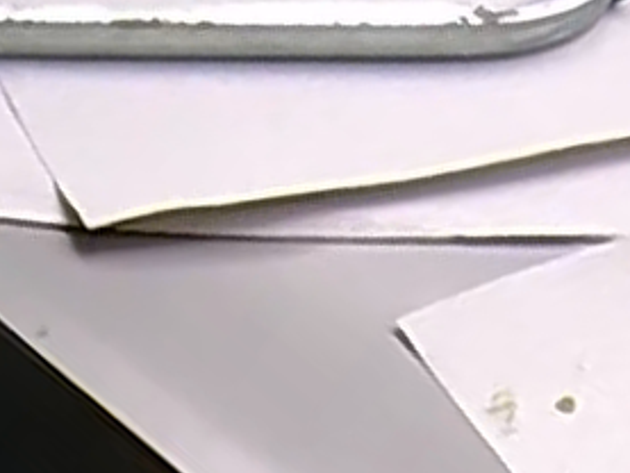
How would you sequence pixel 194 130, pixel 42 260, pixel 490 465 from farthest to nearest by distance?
pixel 194 130
pixel 42 260
pixel 490 465

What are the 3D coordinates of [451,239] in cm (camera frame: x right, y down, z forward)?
(4.5, 0.1, 49.4)

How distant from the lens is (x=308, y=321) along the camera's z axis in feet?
1.50

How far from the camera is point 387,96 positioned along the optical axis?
551mm

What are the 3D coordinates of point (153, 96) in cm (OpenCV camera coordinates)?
(-5.9, -5.1, 54.3)

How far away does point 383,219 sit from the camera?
19.52 inches

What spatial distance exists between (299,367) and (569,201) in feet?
0.43

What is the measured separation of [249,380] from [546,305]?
10.5 centimetres

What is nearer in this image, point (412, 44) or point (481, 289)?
point (481, 289)

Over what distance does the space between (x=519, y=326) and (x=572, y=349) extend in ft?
0.06

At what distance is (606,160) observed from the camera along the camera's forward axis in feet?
1.75

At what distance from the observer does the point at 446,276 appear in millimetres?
480

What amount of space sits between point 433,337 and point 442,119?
4.35 inches

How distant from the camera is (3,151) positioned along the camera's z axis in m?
0.50

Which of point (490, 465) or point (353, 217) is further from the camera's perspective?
point (353, 217)

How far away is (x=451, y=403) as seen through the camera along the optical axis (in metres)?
0.44

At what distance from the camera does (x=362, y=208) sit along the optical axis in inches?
19.57

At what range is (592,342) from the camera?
46.1 centimetres

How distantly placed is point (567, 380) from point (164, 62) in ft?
0.67

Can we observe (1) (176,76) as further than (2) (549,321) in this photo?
Yes

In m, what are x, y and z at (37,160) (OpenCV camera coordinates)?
(-0.094, -0.026, 0.499)

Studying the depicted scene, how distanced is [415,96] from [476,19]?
0.04 meters

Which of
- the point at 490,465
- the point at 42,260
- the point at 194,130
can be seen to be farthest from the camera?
the point at 194,130
